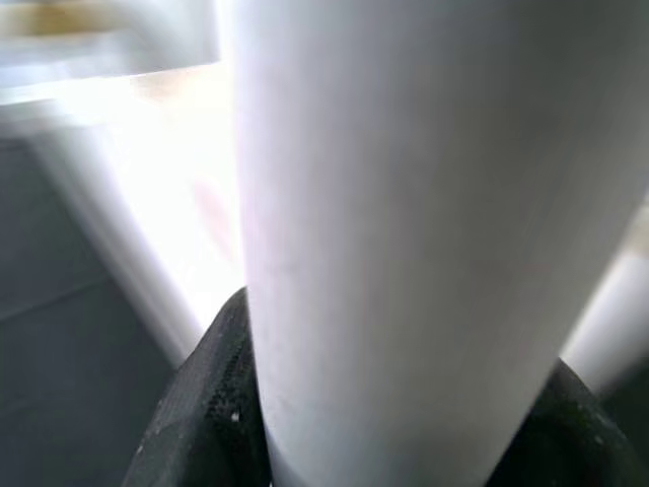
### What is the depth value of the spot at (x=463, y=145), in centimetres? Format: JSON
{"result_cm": 4.3}

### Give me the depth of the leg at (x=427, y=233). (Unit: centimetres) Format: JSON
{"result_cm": 4.8}

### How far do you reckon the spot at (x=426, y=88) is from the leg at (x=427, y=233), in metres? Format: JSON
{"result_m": 0.016}

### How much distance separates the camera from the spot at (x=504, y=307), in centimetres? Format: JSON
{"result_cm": 5.4}

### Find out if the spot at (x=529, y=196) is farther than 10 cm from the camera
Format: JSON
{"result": false}

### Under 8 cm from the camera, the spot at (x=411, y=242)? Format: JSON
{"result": true}

